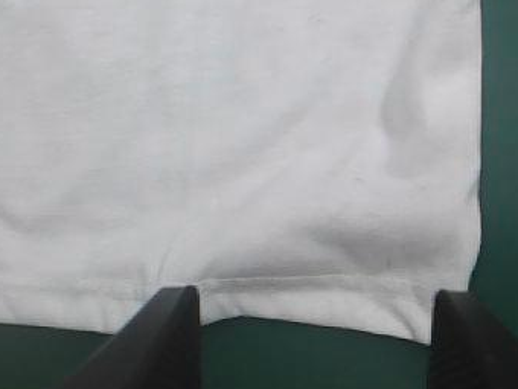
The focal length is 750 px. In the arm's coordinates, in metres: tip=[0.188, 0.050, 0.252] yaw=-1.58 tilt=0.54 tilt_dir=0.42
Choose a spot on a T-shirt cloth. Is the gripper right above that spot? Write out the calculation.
T-shirt cloth: pixel (140, 54)
Going straight down, the gripper lands at: (413, 288)
Error right in the image ≈ -0.114 m
Error up in the image ≈ 0.093 m
Image right, in the arm's axes = (cos(yaw), sin(yaw)) = (cos(-1.58), sin(-1.58)) = (-0.009, -1.000)
Image up, in the arm's axes = (-sin(yaw), cos(yaw)) = (1.000, -0.009)
Move = error right × image right + error up × image up = -0.114 × (-0.009, -1.000) + 0.093 × (1.000, -0.009) = (0.094, 0.113) m
Goal = tip + move = (0.188, 0.050) + (0.094, 0.113) = (0.282, 0.163) m
Length of the move = √(0.094² + 0.113²) = 0.147 m
Lined up (within 0.02 m)? 0.147 ≥ 0.02, so no
